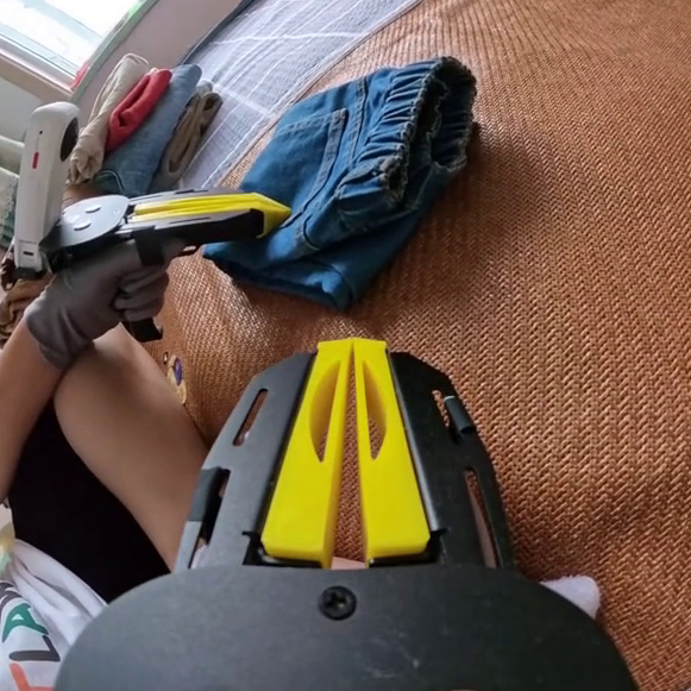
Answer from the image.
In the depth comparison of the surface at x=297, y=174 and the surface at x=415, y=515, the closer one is the surface at x=415, y=515.
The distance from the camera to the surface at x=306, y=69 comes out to 41.2 cm.
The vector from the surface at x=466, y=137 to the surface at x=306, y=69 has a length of 38.3 cm.
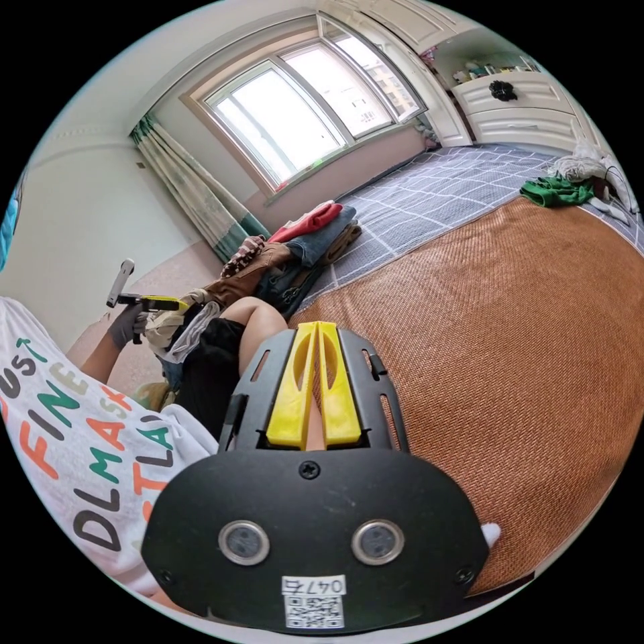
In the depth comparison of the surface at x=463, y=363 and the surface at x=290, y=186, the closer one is the surface at x=463, y=363.
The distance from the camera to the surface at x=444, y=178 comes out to 67.7 cm.
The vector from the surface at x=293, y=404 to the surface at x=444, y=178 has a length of 119.6 cm.
